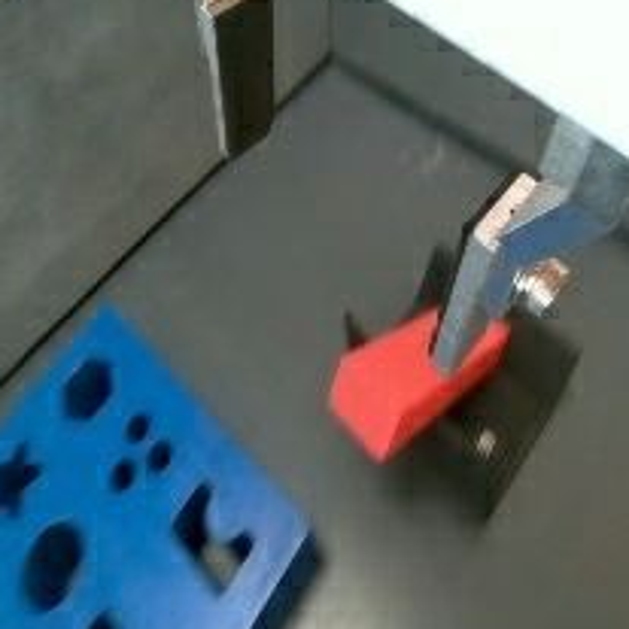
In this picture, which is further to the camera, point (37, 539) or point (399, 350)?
point (37, 539)

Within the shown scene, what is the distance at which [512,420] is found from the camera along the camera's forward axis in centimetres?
34.0

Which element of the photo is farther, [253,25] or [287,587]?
[287,587]

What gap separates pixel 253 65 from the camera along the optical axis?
130 mm

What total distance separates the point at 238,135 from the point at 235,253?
333mm

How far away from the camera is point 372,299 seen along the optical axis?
0.415 m

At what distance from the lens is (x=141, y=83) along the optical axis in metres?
0.478

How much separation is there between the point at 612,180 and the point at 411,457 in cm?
28.0

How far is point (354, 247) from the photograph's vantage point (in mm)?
443

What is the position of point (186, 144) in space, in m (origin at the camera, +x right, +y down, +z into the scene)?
(-0.134, -0.134, 0.500)

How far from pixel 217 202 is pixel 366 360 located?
11.51 inches

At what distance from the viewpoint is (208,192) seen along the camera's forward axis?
1.666 ft

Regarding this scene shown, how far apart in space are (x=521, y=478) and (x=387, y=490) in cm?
9.2

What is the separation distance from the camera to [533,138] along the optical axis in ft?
1.417

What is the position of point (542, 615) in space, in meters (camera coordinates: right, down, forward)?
(0.140, 0.139, 0.291)

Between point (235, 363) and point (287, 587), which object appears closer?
point (287, 587)

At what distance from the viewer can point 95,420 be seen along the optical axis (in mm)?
345

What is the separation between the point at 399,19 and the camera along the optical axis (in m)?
0.508

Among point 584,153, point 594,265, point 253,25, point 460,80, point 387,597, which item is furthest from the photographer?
point 460,80

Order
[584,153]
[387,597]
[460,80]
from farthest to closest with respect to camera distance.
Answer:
[460,80] → [387,597] → [584,153]

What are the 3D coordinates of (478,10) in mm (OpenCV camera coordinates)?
(26, -36, 75)

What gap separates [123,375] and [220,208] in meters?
0.186

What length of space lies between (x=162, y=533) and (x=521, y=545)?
23.3cm
